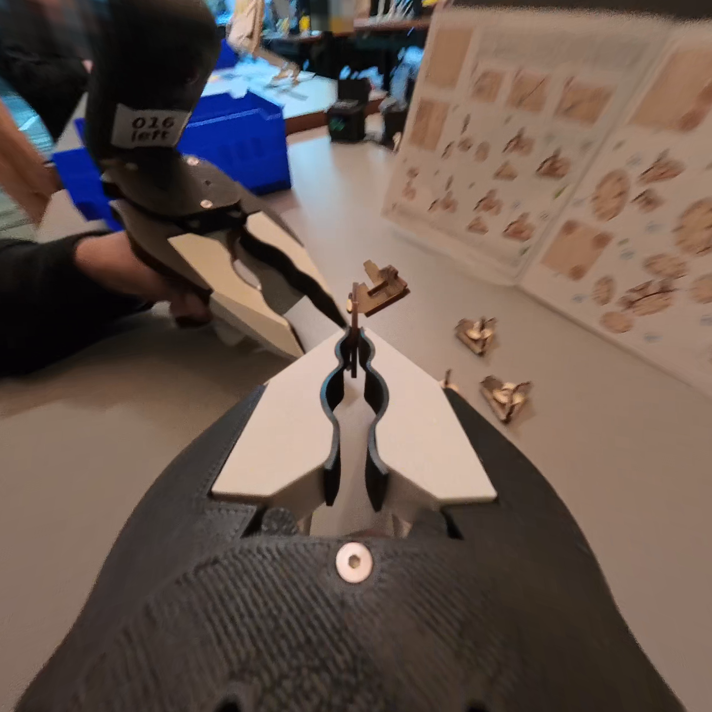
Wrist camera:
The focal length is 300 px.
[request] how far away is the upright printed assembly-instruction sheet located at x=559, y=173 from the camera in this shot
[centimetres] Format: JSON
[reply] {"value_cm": 23.2}
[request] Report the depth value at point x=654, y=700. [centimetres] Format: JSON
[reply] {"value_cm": 4.0}
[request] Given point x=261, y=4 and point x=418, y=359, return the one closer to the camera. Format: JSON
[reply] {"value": "point x=418, y=359"}
